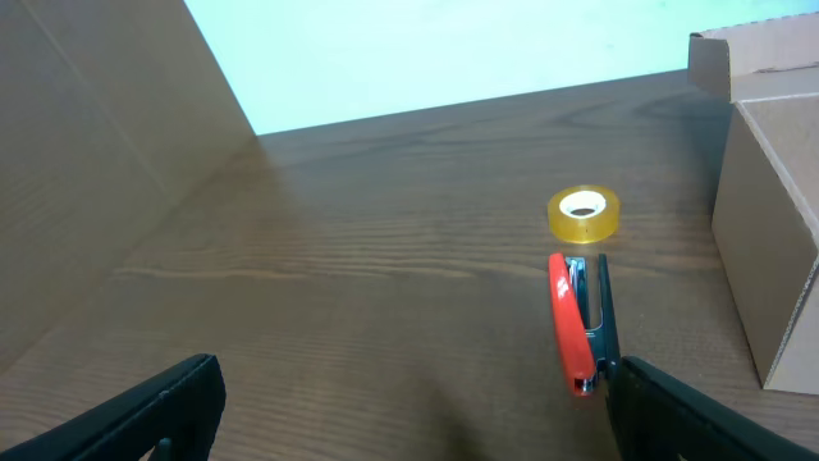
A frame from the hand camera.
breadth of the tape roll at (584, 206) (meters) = 0.053
